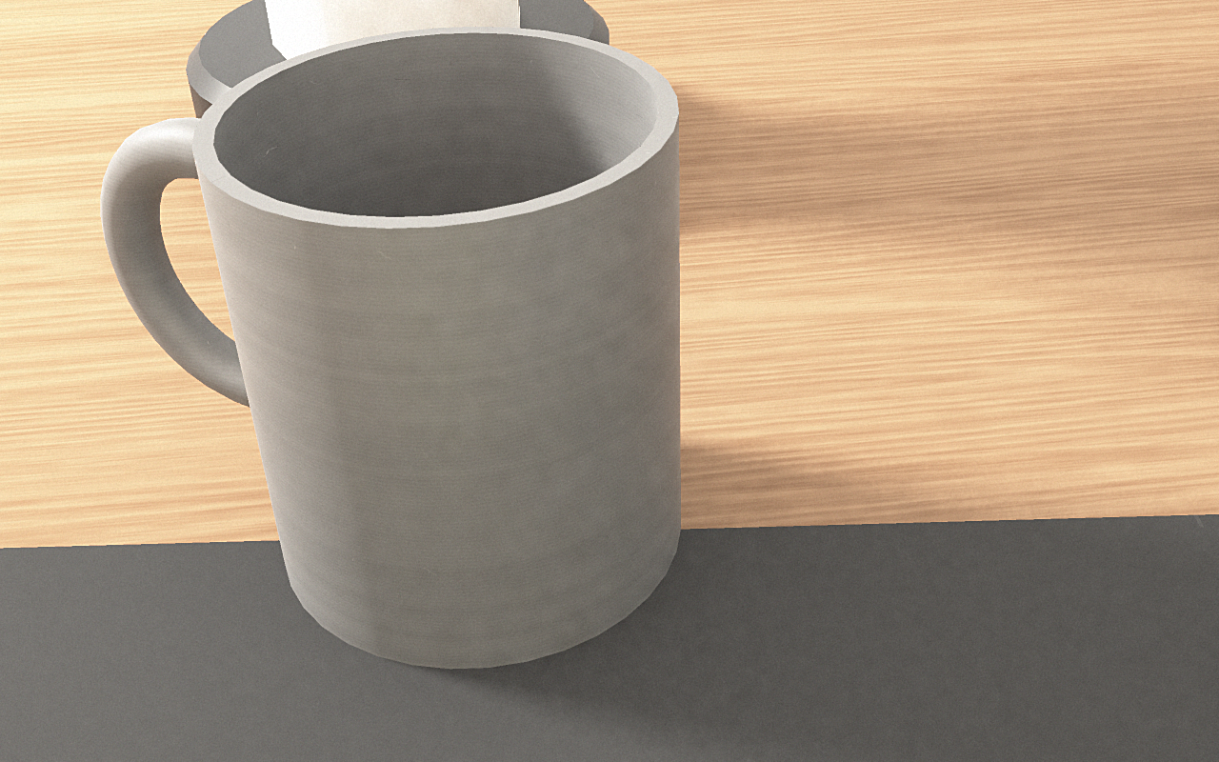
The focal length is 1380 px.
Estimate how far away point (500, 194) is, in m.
0.248
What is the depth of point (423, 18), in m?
0.332
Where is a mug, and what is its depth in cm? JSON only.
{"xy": [440, 343], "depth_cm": 18.5}
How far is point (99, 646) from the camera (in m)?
0.227
